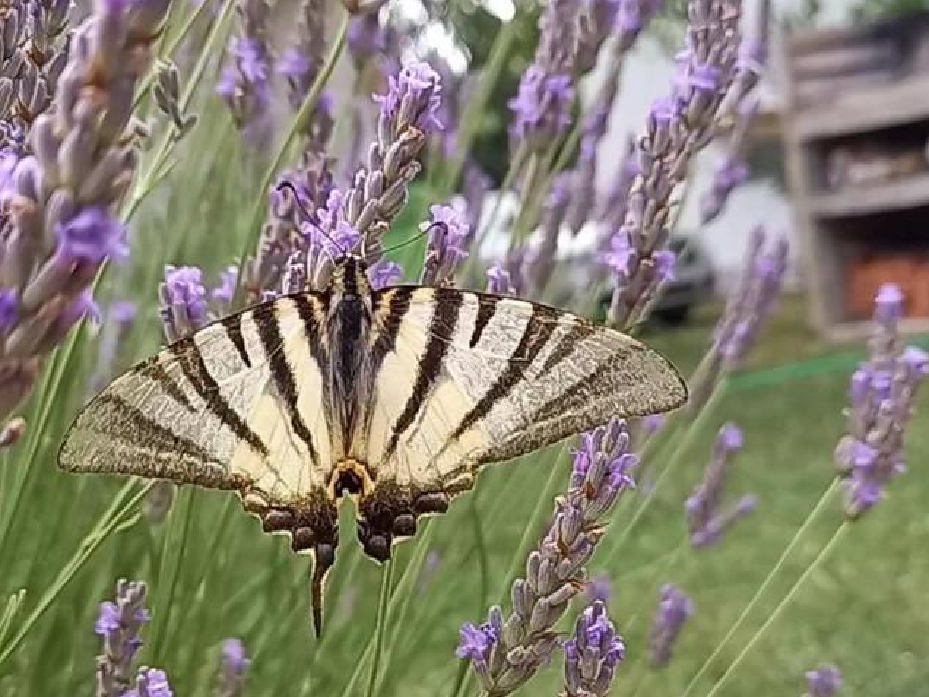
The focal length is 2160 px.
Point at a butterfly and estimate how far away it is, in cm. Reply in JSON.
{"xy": [365, 404], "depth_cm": 28.2}
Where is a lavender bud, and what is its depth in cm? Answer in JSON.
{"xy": [552, 569], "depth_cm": 25.1}
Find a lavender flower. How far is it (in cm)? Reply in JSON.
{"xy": [41, 219], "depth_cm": 18.4}
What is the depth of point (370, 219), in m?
0.255
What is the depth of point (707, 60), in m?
0.293
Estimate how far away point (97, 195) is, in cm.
18.3
